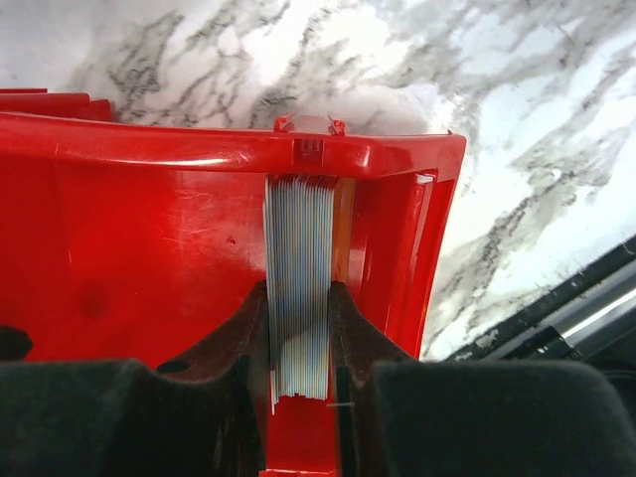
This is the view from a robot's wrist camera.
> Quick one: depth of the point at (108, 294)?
18.2 cm
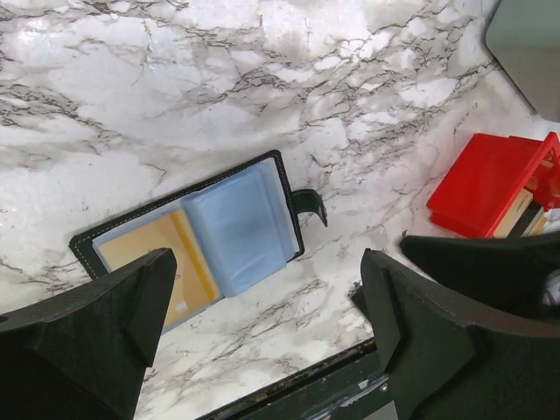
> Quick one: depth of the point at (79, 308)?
8.1 cm
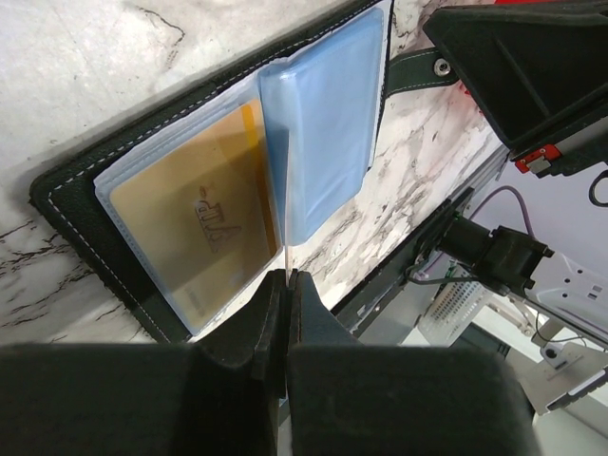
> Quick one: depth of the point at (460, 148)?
42.7 cm
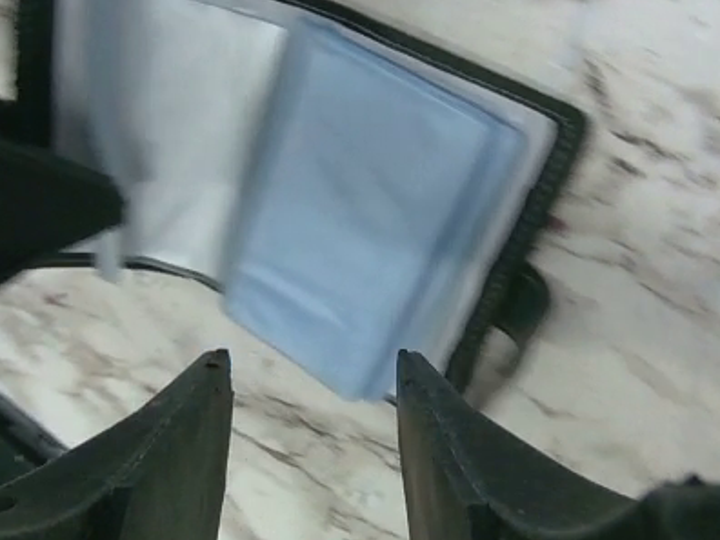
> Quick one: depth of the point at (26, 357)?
32.0 cm
